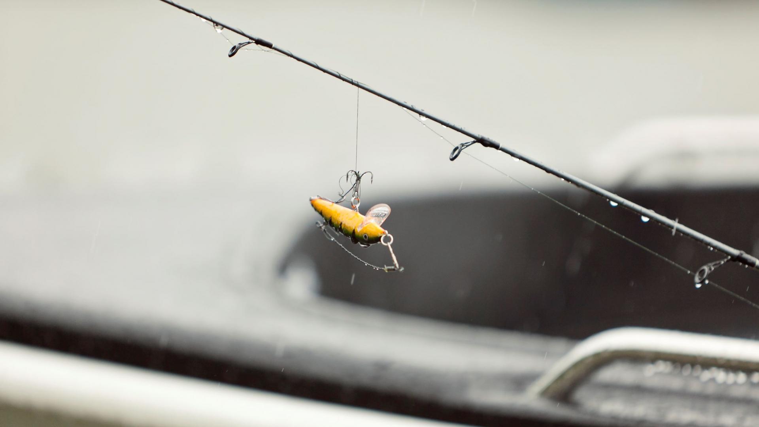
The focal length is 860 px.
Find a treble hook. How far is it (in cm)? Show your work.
Pixel: (352, 187)
Edge pixels: (341, 202), (367, 171)
Apparent size = sqrt((367 - 341)**2 + (202 - 171)**2) = 40 px
Physical size ~ 2.2 cm
Distance from the camera = focal length * physical size / apparent size = 860 * 2.2 / 40 = 47.3 cm
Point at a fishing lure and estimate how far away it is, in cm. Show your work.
Pixel: (356, 221)
Edge pixels: (316, 196), (402, 267)
Apparent size = sqrt((402 - 316)**2 + (267 - 196)**2) = 112 px
Physical size ~ 5.6 cm
Distance from the camera = focal length * physical size / apparent size = 860 * 5.6 / 112 = 43.0 cm
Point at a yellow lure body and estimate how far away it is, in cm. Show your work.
Pixel: (348, 222)
Edge pixels: (310, 200), (380, 239)
Apparent size = sqrt((380 - 310)**2 + (239 - 200)**2) = 80 px
Physical size ~ 4.0 cm
Distance from the camera = focal length * physical size / apparent size = 860 * 4.0 / 80 = 43.0 cm
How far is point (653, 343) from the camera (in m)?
0.53
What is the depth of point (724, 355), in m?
0.51
